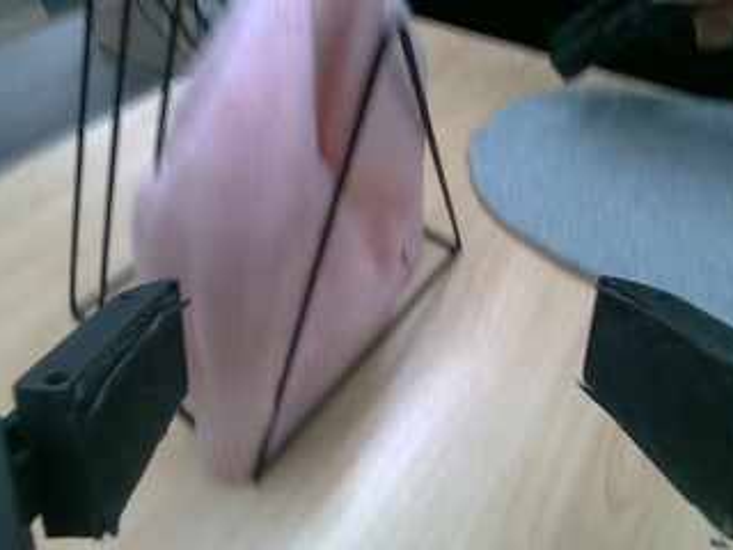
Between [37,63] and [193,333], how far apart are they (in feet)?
6.640

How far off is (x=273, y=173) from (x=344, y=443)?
0.166 metres

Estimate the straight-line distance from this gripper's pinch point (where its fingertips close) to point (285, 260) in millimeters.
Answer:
36

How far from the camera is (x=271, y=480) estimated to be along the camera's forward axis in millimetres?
233

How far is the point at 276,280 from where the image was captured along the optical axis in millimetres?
140

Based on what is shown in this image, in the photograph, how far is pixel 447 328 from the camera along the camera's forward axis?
0.961ft

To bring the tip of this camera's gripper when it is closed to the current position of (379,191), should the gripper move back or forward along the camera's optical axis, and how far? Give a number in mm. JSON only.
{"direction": "forward", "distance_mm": 101}

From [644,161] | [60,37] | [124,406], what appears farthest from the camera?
[60,37]

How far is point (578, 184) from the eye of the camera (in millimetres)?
377

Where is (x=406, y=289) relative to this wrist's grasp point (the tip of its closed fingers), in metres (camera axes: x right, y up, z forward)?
(0.022, -0.002, 0.196)

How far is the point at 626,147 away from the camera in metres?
0.406

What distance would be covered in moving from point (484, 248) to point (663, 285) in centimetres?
10.8

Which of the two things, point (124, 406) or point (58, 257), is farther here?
point (58, 257)

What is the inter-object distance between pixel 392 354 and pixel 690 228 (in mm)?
228

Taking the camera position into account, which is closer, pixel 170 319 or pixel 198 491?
pixel 170 319

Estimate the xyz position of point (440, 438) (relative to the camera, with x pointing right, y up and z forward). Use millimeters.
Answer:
(37, -81, 250)

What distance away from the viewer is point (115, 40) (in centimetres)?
166.9

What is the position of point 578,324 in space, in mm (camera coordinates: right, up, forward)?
(123, -29, 297)

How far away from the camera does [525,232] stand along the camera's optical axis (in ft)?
1.110

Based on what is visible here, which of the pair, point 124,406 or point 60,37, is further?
point 60,37

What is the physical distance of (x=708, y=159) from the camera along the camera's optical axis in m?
0.396

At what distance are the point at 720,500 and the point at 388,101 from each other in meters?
0.149

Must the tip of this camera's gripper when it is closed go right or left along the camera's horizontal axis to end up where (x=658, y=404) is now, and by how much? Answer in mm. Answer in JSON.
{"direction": "right", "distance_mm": 44}

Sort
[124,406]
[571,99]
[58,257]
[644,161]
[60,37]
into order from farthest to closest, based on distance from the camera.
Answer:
1. [60,37]
2. [571,99]
3. [644,161]
4. [58,257]
5. [124,406]

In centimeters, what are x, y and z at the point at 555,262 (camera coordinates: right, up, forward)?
(12.1, 0.8, 32.9)

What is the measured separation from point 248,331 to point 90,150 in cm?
33.9

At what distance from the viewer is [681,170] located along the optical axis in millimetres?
388
